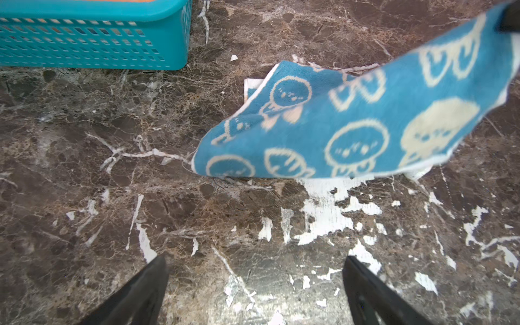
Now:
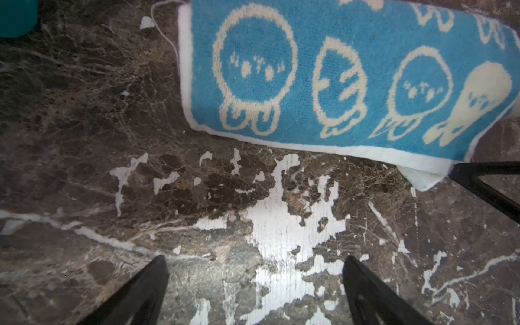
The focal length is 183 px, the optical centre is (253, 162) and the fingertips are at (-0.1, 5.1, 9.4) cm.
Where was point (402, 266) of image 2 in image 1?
[436, 215]
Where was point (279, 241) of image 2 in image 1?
[320, 183]
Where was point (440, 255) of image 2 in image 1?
[480, 210]
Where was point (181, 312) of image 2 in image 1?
[252, 225]
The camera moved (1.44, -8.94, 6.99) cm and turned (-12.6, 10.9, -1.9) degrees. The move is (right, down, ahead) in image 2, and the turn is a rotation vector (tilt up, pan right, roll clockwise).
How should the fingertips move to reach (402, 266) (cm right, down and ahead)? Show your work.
In image 1: (436, 215)
Lens distortion: small
Without the rotation = (436, 215) rotated by (12.6, -10.9, 1.9) degrees = (371, 173)
Disparity in y = 173 - 266 = -93 px
Pixels from centre = 173 - 162 = 11 px
Depth = (focal length * move down - pixels from centre * move ahead) / disparity = (183 * (-8.94) - 11 * 6.99) / (-93) = (-1636.02 - 76.89) / (-93) = -1712.91 / (-93) = 18.4 cm
Right of the camera: about 15.1 cm
Down from the camera: about 9.8 cm
From the fingertips = (right, down, depth) - fingertips = (15.1, 9.8, 18.4) - (-0.1, 5.1, 9.4) = (15.2, 4.7, 9.0) cm
Between the fingers? no
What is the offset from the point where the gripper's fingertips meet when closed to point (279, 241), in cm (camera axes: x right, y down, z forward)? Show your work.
In image 1: (320, 183)
Lens distortion: small
Without the rotation = (320, 183) rotated by (12.6, -10.9, 1.9) degrees = (282, 144)
Disparity in y = 144 - 241 = -97 px
Pixels from centre = 144 - 162 = -18 px
Depth = (focal length * move down - pixels from centre * move ahead) / disparity = (183 * (-8.94) - (-18) * 6.99) / (-97) = (-1636.02 - (-125.82)) / (-97) = -1510.2 / (-97) = 15.6 cm
Right of the camera: about 2.3 cm
Down from the camera: about 6.4 cm
From the fingertips = (right, down, depth) - fingertips = (2.3, 6.4, 15.6) - (-0.1, 5.1, 9.4) = (2.4, 1.3, 6.2) cm
Between the fingers? no
